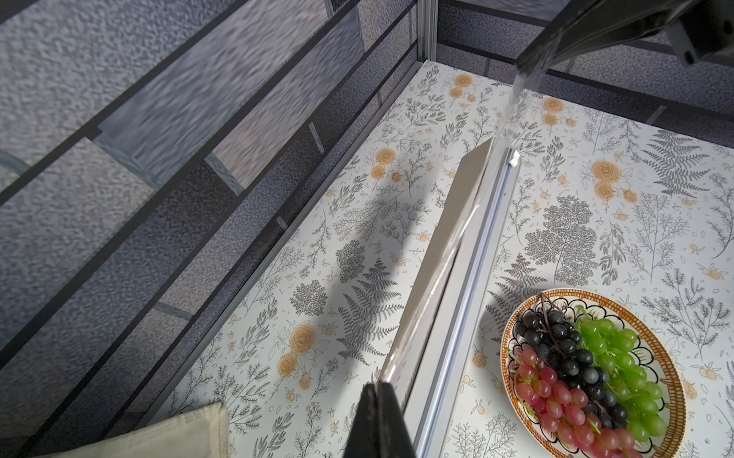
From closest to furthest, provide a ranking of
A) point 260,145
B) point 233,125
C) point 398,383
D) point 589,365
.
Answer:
point 398,383 → point 589,365 → point 233,125 → point 260,145

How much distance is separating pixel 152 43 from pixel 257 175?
0.657ft

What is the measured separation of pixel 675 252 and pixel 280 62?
2.148 feet

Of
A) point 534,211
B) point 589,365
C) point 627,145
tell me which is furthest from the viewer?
point 627,145

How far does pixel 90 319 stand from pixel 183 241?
12.4 cm

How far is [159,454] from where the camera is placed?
0.995 ft

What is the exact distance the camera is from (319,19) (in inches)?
17.89

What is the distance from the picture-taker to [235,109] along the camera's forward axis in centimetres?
39.5

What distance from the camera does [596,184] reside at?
0.494 m

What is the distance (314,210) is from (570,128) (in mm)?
525

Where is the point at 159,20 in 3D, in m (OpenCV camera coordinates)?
(-0.207, -0.195, 0.291)

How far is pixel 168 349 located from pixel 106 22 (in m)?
0.398

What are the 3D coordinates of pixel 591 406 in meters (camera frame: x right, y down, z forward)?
(0.262, 0.194, 0.323)

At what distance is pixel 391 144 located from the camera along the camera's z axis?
602 millimetres

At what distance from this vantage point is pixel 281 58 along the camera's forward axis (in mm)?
425

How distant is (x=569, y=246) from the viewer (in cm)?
45.2

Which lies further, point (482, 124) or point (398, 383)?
point (482, 124)

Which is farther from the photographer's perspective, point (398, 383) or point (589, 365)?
point (589, 365)

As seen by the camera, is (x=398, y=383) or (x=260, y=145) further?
(x=260, y=145)

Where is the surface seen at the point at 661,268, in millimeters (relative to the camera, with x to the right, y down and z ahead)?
(443, 56, 416)

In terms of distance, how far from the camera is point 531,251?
458 mm

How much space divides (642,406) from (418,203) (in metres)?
0.385

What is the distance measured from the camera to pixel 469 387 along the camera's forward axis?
38.7 cm
